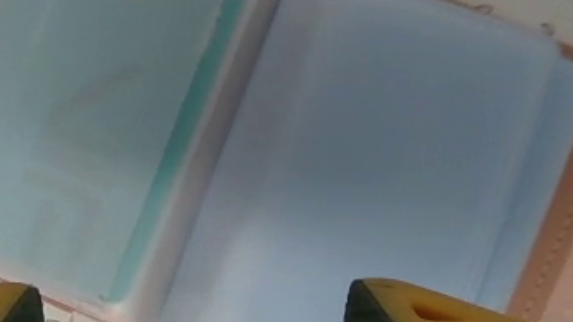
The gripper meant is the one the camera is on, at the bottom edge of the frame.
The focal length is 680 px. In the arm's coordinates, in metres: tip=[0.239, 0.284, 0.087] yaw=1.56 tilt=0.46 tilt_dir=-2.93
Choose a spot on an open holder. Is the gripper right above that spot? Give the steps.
Open holder: at (245, 121)
Where the gripper would land: (226, 209)
Offset right in the image ≈ 0.004 m
Offset up in the image ≈ 0.021 m
Image right, in the arm's axes = (cos(yaw), sin(yaw)) = (cos(1.56), sin(1.56)) = (0.011, 1.000)
Image up, in the arm's axes = (-sin(yaw), cos(yaw)) = (-1.000, 0.011)
Move = offset right × image right + offset up × image up = 0.004 × (0.011, 1.000) + 0.021 × (-1.000, 0.011) = (-0.021, 0.004) m
Goal = tip + move = (0.239, 0.284) + (-0.021, 0.004) = (0.218, 0.288) m
Distance to move = √((-0.021)² + 0.004²) = 0.021 m
Lined up (within 0.02 m)? 0.021 ≥ 0.02, so no
